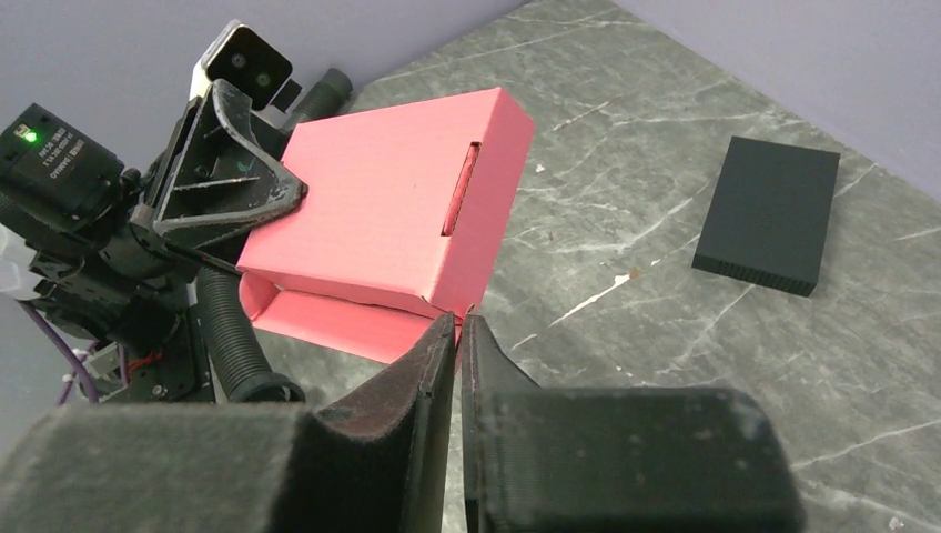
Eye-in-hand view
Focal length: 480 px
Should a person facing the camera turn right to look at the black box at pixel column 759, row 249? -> no
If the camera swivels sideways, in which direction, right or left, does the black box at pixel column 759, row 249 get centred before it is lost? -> right
